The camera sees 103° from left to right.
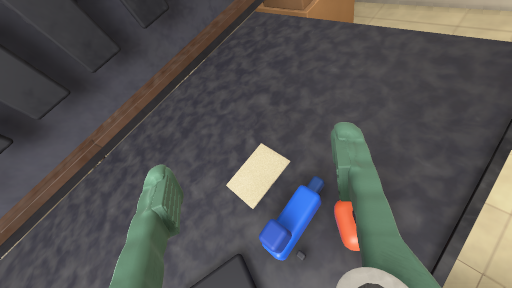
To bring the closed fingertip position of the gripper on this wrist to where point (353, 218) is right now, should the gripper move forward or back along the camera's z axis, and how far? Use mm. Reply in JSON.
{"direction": "forward", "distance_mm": 233}

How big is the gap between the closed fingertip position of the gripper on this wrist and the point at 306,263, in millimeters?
393

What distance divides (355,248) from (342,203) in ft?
0.253

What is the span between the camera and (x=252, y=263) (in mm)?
464

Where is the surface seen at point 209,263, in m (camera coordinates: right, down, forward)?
(-0.112, 0.287, 0.495)

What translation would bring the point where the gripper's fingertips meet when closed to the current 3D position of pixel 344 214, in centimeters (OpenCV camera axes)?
(16.4, 11.7, 24.2)

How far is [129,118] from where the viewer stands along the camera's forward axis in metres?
0.890

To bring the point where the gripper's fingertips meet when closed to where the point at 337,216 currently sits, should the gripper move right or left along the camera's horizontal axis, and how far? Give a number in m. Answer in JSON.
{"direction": "right", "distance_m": 0.156}

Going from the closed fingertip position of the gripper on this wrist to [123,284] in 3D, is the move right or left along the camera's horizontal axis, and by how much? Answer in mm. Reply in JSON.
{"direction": "left", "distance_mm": 42}

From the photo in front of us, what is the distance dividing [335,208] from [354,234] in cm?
5.5

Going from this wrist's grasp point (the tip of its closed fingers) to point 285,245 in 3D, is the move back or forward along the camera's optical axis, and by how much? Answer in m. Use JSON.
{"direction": "forward", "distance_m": 0.273}

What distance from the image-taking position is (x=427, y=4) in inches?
65.67

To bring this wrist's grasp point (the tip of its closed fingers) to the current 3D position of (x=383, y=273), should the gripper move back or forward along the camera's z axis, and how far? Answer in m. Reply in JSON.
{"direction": "back", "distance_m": 0.084}

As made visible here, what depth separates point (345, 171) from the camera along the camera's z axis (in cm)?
9.3

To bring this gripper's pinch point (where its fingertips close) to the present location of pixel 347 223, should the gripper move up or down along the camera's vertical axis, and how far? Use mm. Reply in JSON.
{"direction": "down", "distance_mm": 130}

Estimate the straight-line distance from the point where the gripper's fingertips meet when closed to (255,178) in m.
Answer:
0.435

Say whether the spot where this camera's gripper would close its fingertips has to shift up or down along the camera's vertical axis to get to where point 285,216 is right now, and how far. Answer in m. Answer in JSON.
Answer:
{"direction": "down", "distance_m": 0.143}

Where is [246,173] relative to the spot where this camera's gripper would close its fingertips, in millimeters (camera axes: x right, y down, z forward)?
(-24, 71, 444)

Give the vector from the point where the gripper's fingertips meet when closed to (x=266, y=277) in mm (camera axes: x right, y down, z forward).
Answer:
(25, 273, 306)

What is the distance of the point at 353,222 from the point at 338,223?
0.030 meters
